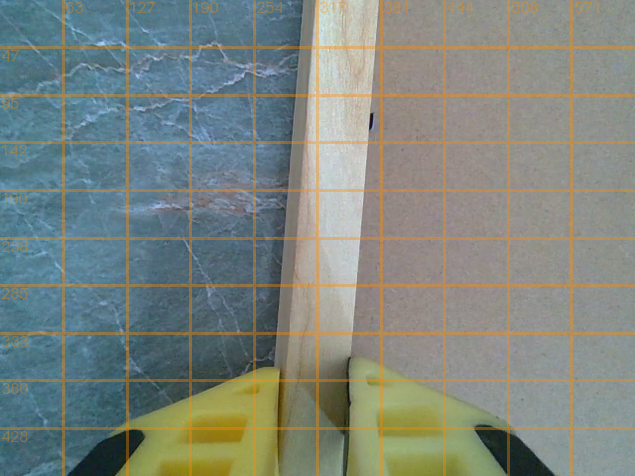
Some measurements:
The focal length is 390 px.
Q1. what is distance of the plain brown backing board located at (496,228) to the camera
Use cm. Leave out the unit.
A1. 12.0

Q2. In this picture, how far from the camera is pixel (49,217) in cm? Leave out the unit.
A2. 8.5

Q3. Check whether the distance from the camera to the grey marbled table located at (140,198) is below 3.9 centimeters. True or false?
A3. False.

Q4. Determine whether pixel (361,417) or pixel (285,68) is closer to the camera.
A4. pixel (361,417)

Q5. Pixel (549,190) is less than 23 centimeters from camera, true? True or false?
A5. True.

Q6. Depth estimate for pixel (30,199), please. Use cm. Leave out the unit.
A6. 8.4

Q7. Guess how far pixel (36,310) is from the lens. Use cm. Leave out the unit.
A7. 8.5

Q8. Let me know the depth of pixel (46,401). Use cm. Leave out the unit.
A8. 8.7

